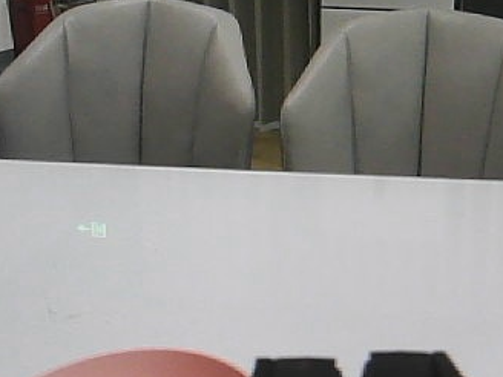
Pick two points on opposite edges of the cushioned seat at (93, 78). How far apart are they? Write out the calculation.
Real span ≈ 43.9 cm
Edge pixels: (3, 74), (251, 85)
Apparent span = √((251 - 3)² + (85 - 74)²) = 248 px
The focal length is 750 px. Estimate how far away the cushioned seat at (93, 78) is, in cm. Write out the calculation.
Depth = focal length × real span / apparent span = 750 × 43.9 / 248 = 132.8 cm
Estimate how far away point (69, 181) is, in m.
0.89
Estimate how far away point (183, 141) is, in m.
1.40
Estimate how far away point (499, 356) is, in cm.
53.3
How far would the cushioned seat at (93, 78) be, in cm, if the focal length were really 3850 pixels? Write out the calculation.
Depth = focal length × real span / apparent span = 3850 × 43.9 / 248 = 681.5 cm
